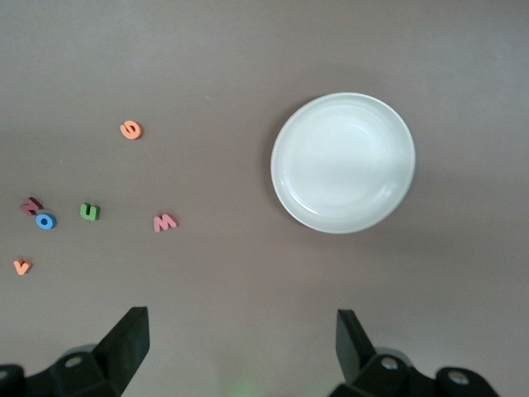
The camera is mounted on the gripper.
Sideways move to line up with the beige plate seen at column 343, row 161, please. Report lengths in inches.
The left/right gap between the gripper fingers and the beige plate seen at column 343, row 161 measures 4.9 inches to the right.
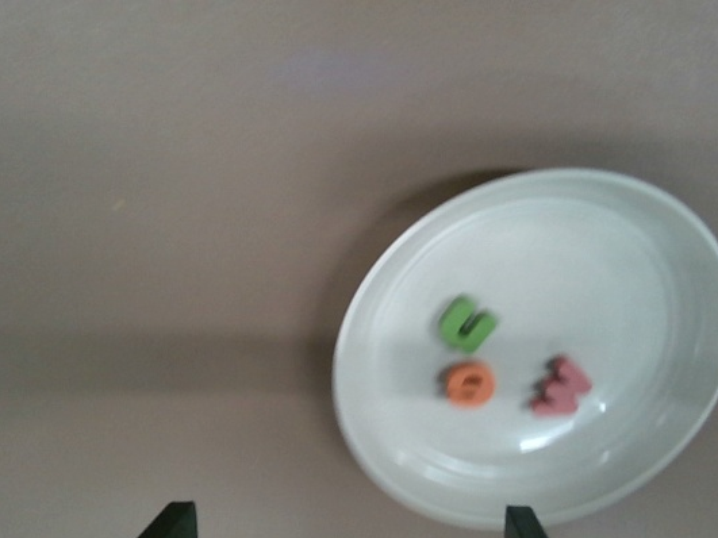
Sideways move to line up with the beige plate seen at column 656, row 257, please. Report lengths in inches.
The left/right gap between the gripper fingers and the beige plate seen at column 656, row 257 measures 5.4 inches to the right.
